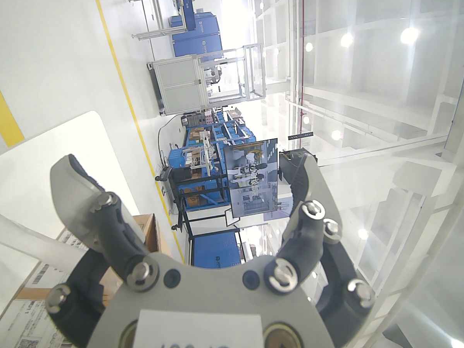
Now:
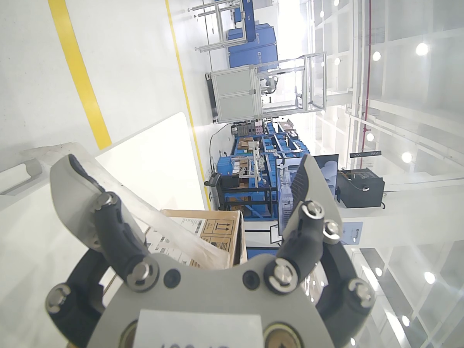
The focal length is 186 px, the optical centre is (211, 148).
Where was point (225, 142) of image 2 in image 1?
[175, 133]
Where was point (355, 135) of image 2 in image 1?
[294, 119]
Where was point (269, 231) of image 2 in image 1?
[224, 215]
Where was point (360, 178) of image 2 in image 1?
[298, 157]
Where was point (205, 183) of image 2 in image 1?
[156, 178]
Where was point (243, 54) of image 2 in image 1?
[188, 42]
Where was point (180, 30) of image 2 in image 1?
[111, 16]
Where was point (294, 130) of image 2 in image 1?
[241, 118]
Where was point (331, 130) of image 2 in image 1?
[274, 116]
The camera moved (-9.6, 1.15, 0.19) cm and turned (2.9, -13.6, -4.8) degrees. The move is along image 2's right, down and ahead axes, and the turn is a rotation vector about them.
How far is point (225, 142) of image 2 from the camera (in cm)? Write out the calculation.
In image 1: (175, 133)
Lens distortion: small
With the camera's turn undone = (175, 133) rotated by (-2.9, 13.6, 4.8) degrees = (221, 142)
Parallax in x = 221 - 225 = -4 px, too small to triangulate
Estimated depth ~ 475.3 cm
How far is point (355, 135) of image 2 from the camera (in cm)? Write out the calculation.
In image 1: (294, 119)
Lens distortion: small
With the camera's turn undone = (294, 119) rotated by (-2.9, 13.6, 4.8) degrees = (356, 135)
Parallax in x = 356 - 355 = 1 px, too small to triangulate
Estimated depth ~ 666.4 cm
